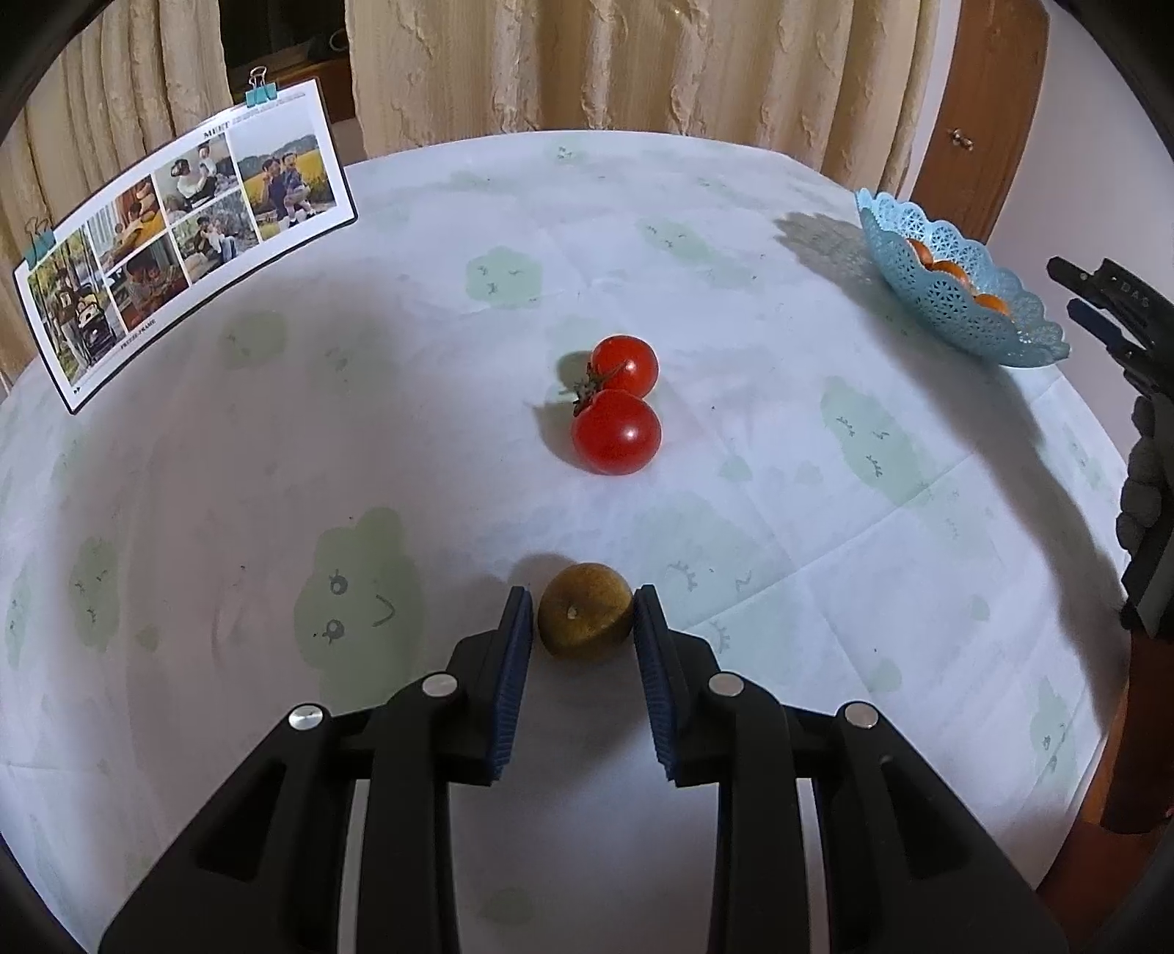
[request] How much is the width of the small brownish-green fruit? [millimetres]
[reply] 24
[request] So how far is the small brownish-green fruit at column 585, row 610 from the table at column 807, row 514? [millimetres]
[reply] 92
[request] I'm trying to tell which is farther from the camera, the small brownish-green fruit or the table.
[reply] table
